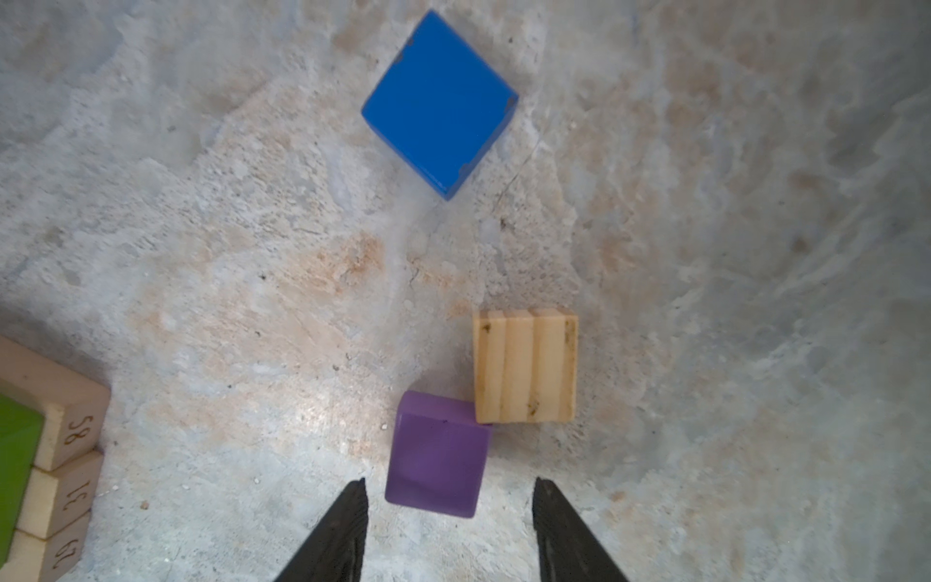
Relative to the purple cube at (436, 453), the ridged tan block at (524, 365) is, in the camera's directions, 26 millimetres to the right, 26 millimetres up and 4 millimetres back.
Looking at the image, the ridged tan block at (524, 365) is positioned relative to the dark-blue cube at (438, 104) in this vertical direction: down.
